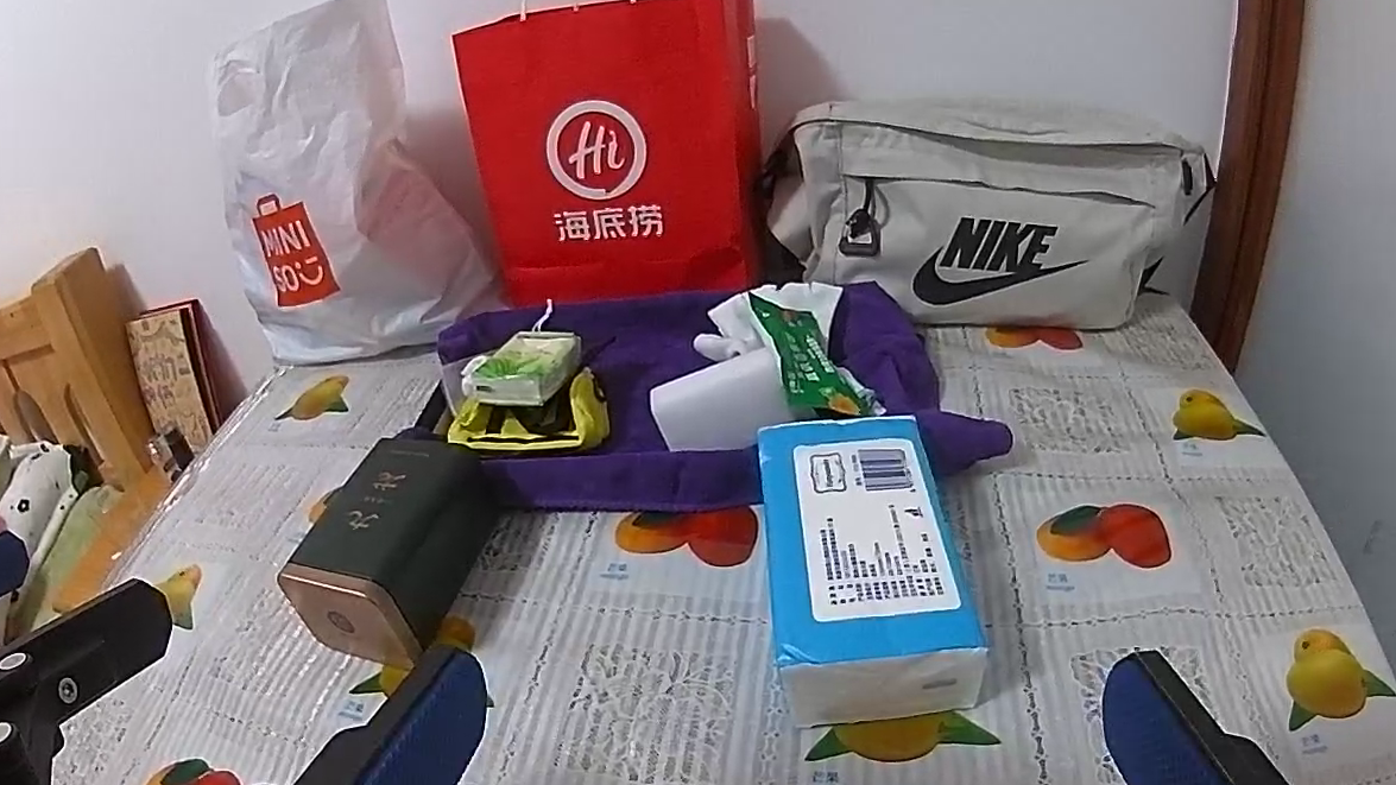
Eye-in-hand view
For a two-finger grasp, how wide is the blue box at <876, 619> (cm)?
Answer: 8.5 centimetres
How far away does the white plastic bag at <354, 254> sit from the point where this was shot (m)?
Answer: 0.507 metres
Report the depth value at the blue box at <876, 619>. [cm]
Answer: 29.9 centimetres
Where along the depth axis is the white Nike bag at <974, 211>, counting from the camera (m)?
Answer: 0.542 metres
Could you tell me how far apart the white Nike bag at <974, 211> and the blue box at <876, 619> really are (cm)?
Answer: 36.7 centimetres
